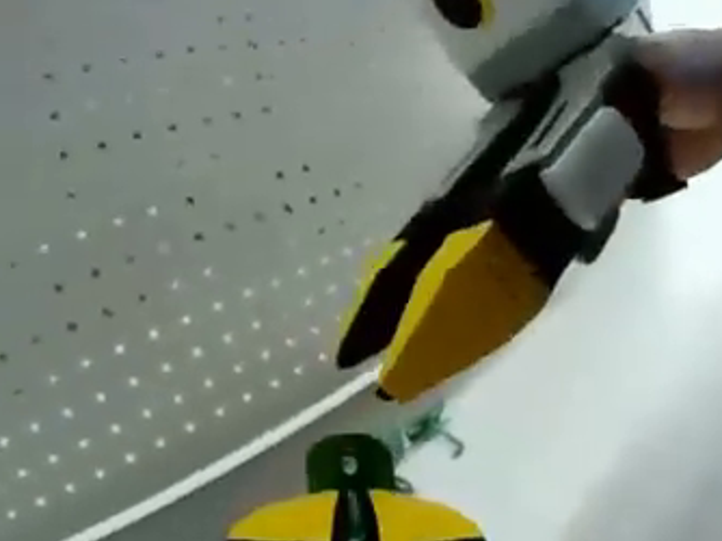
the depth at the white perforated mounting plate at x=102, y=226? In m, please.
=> approx. 0.254 m
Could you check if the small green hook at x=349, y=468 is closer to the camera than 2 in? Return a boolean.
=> false
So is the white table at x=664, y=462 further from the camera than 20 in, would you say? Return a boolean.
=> false
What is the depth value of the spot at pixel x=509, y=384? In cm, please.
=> approx. 37.4 cm
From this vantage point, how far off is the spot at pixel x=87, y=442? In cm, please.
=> approx. 25.2 cm
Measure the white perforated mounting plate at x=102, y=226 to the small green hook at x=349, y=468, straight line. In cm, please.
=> approx. 22.5 cm
